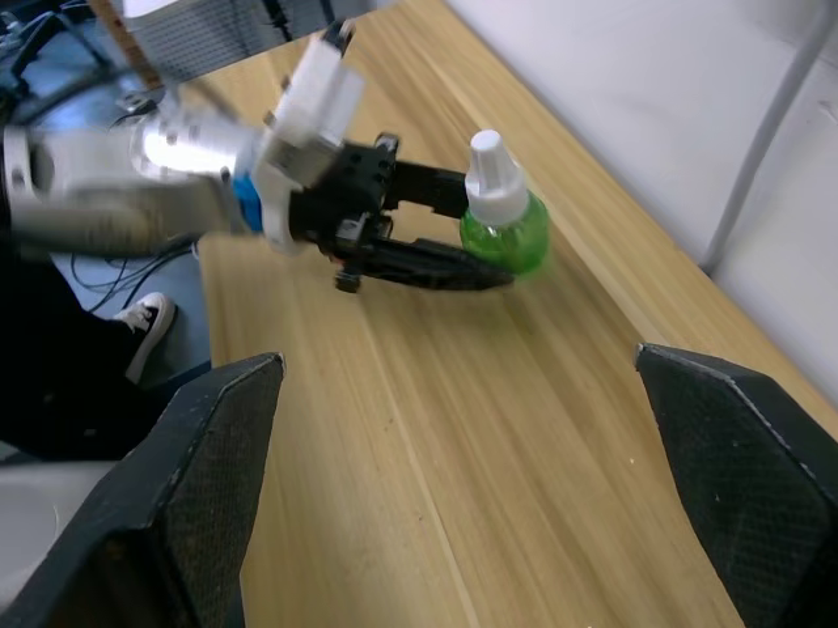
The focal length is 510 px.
(1) is the white cap at (495, 182) less than 4.2 cm across
Solution: Yes.
(2) What camera-frame translation would place the green liquid bottle at (504, 225) exactly where the white cap at (495, 182) is (left/right, up/down, forward/back)?
Solution: 0.7 cm to the left, 1.8 cm up and 1.7 cm back.
